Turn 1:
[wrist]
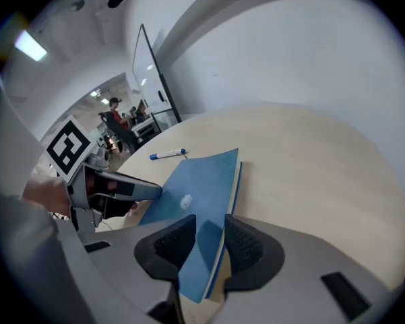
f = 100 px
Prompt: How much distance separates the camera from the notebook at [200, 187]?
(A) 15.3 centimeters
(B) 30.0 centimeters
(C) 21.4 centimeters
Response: (A)

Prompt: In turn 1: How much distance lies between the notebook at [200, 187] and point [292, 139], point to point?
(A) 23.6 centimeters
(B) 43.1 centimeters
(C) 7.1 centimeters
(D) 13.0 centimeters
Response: (A)

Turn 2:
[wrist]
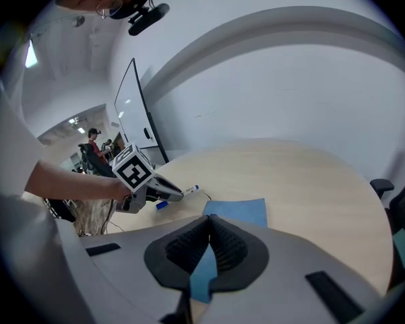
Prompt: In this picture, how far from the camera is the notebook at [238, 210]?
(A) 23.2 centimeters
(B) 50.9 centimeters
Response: (A)

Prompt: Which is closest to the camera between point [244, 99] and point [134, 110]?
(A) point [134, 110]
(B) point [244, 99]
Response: (B)

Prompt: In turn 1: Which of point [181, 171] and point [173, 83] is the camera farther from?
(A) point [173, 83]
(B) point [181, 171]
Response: (A)

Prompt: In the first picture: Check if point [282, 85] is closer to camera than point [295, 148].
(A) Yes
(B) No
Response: (B)

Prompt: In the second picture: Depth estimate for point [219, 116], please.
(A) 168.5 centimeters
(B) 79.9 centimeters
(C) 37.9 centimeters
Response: (B)

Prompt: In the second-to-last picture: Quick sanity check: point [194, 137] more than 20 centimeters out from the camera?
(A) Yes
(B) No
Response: (A)

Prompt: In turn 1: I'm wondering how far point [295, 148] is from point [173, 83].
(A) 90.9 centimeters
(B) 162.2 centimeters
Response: (B)

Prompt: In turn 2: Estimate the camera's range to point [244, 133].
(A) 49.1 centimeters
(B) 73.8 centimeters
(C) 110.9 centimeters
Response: (B)

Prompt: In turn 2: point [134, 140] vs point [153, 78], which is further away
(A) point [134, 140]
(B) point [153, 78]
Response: (A)

